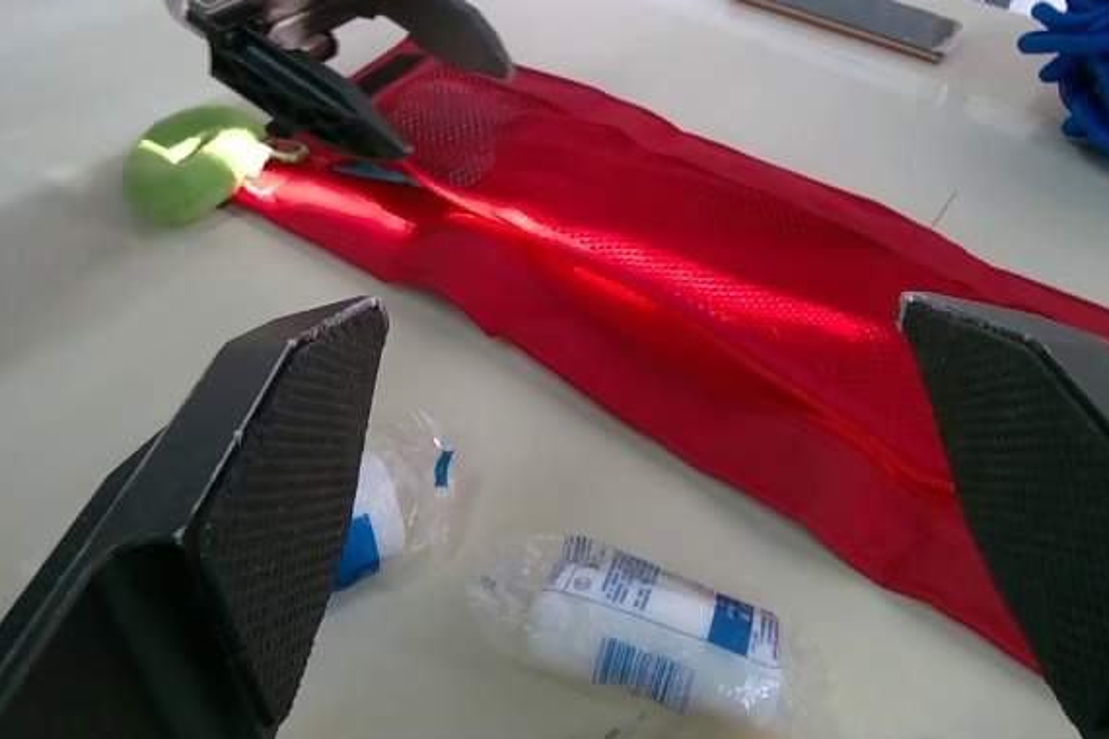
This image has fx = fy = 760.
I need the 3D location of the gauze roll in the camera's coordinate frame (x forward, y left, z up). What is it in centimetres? (19.3, -0.2, -8.3)
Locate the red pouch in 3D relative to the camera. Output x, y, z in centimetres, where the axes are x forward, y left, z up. (28.8, -5.6, -0.3)
